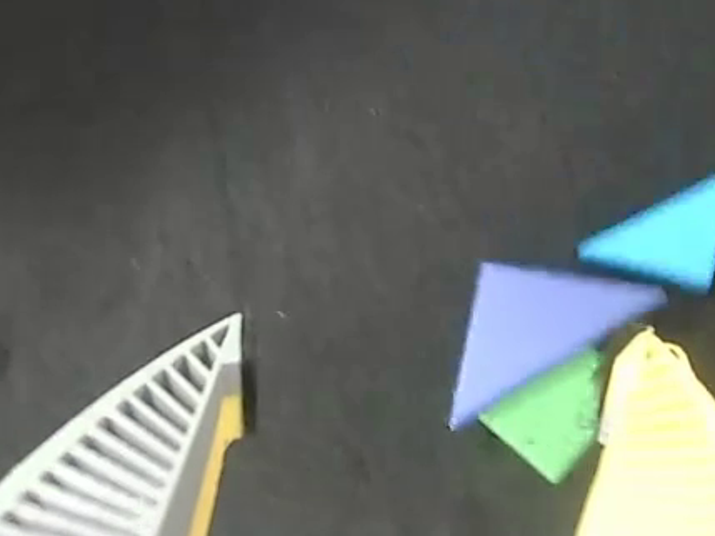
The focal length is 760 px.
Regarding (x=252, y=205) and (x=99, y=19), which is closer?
(x=252, y=205)

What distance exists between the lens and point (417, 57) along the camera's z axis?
0.26 metres

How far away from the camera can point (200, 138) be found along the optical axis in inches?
10.68

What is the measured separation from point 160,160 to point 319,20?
77mm

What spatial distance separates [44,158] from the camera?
28.9cm

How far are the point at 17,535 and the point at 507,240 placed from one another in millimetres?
177

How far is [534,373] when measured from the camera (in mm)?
207

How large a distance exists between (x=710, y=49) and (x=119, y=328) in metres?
0.21

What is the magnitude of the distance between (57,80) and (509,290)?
200 millimetres

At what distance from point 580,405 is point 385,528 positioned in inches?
2.56

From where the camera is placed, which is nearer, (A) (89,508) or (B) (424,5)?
(A) (89,508)

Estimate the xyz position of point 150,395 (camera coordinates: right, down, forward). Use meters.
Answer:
(-0.029, 0.018, 0.106)

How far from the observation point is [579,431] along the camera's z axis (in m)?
0.21

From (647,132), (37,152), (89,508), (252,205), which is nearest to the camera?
(89,508)

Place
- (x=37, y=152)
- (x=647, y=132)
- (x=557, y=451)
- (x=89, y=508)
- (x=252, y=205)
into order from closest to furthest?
1. (x=89, y=508)
2. (x=557, y=451)
3. (x=647, y=132)
4. (x=252, y=205)
5. (x=37, y=152)

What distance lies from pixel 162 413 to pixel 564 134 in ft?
0.56

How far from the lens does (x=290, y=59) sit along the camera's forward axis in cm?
26.9

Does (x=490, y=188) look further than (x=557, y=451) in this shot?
Yes

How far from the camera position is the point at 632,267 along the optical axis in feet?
0.71

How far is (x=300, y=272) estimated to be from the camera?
24.9 centimetres

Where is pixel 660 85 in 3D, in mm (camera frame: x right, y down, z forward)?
(90, -54, 232)

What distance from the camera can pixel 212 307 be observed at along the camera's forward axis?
25.4cm

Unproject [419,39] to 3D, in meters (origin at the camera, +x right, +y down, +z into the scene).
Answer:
(0.021, -0.078, 0.257)
